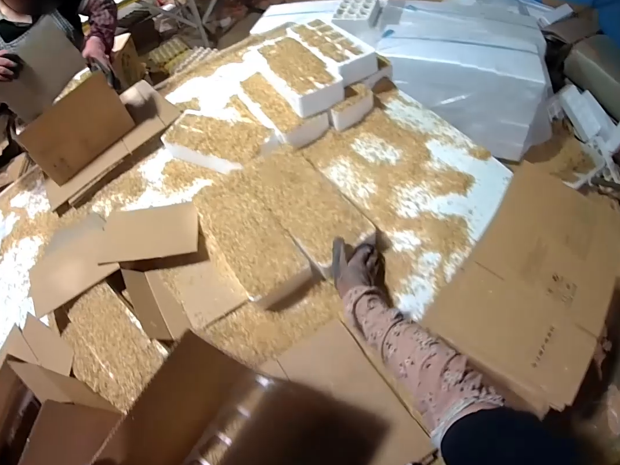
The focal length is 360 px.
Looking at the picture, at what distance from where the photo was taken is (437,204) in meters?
0.75

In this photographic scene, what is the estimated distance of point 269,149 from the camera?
0.78 m

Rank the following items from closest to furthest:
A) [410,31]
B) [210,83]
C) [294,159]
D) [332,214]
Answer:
[332,214] < [294,159] < [210,83] < [410,31]

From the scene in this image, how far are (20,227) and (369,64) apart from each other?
1.18 meters

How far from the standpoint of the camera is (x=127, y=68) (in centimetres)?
167.9

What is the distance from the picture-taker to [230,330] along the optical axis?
2.163 ft

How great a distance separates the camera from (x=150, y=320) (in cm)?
62.1

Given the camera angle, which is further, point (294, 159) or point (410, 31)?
point (410, 31)

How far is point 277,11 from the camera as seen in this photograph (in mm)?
1674

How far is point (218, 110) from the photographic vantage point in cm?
98.1

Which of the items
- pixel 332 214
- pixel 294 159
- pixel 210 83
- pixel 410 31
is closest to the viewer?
pixel 332 214

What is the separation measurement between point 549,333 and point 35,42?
1.26m

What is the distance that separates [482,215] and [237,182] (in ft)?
1.76

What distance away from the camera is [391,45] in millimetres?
1240

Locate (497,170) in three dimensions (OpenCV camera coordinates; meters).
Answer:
(0.452, -0.135, 0.766)

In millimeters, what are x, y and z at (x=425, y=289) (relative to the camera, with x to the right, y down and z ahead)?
(221, 113, 657)

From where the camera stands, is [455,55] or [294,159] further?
[455,55]

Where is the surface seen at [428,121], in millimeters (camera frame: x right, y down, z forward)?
(313, -281, 865)

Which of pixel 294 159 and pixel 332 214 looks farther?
pixel 294 159

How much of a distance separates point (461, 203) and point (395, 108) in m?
0.33

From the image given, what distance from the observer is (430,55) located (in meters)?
1.17

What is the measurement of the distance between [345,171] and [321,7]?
1.17 metres

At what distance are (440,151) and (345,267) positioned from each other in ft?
1.41
